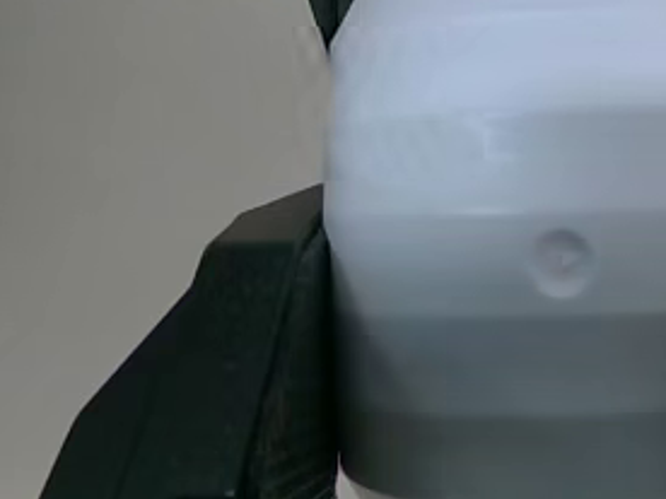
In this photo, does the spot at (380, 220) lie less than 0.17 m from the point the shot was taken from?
Yes
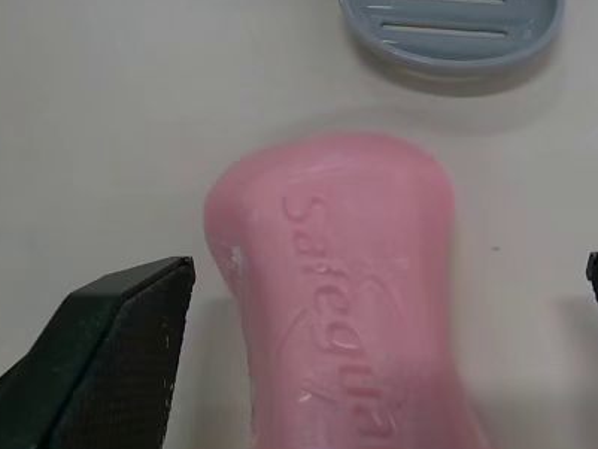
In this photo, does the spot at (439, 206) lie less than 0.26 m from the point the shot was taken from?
Yes
